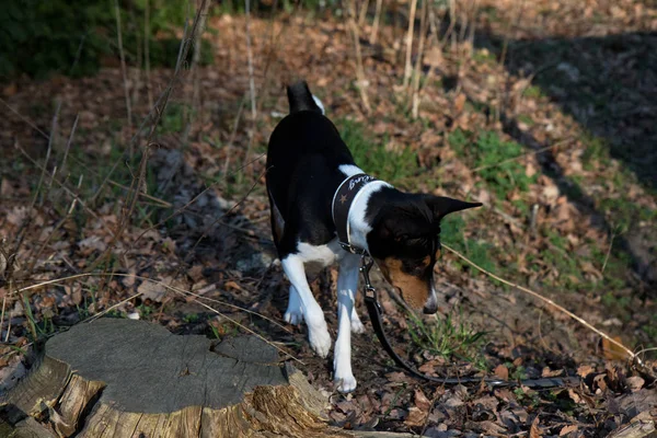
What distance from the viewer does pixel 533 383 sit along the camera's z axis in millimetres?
4414

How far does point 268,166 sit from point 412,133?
11.0 ft

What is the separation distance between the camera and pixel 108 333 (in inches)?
142

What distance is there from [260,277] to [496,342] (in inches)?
74.5

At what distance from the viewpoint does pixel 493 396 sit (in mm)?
4207

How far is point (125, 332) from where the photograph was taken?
362cm

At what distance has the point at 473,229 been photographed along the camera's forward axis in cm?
690

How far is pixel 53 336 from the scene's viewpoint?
11.5 ft

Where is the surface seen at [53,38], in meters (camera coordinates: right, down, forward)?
(-3.44, -2.25, 8.74)

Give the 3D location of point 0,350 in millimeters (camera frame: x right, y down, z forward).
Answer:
(-1773, 713, 3781)

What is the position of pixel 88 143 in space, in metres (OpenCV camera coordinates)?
(-2.59, -0.81, 7.54)

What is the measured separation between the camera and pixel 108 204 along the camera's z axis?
20.1ft

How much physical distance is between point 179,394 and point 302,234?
1.41 m

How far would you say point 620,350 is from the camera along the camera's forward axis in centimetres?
567

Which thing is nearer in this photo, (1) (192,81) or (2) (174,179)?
(2) (174,179)

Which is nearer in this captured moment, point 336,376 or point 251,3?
point 336,376

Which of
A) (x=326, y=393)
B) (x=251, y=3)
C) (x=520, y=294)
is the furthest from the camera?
(x=251, y=3)

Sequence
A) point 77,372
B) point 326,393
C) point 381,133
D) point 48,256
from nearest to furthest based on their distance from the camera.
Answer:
point 77,372
point 326,393
point 48,256
point 381,133

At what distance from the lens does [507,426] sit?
3883 millimetres

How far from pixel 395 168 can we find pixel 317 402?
13.1 ft

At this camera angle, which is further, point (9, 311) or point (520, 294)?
point (520, 294)

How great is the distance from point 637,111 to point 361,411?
746 centimetres

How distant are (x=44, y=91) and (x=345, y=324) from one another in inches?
243
